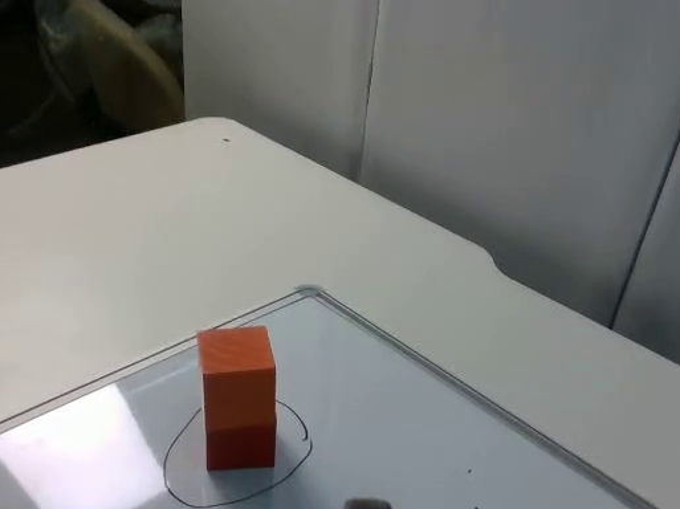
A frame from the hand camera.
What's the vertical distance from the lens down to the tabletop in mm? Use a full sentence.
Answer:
The camera is 438 mm above the tabletop.
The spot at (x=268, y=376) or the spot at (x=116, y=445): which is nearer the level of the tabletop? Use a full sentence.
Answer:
The one that's lower is the spot at (x=116, y=445).
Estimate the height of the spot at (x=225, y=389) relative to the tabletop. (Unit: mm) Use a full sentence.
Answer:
Relative to the tabletop, the height of the spot at (x=225, y=389) is 91 mm.
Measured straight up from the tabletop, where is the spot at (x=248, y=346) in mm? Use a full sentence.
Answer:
Measured up from the tabletop, the spot at (x=248, y=346) is at 107 mm.
